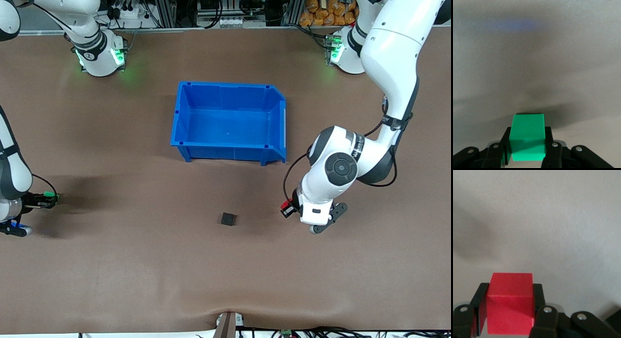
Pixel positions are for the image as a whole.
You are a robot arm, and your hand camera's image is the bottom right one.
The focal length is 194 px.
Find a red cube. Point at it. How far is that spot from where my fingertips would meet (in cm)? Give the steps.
Where the fingertips would meet: at (510, 302), depth ≈ 16.4 cm
Red cube: at (510, 303), depth ≈ 14.1 cm
Ahead = object depth - fingertip depth = 14.1 - 16.4 = -2.3 cm
Right of the fingertips ≈ 0.1 cm
Down from the fingertips ≈ -0.9 cm
Distance = √(ahead² + right² + down²) = √((-2.3)² + 0.1² + (-0.9)²) = 2.5 cm
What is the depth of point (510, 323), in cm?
14.4
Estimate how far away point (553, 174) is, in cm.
22.6
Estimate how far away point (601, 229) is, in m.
0.249
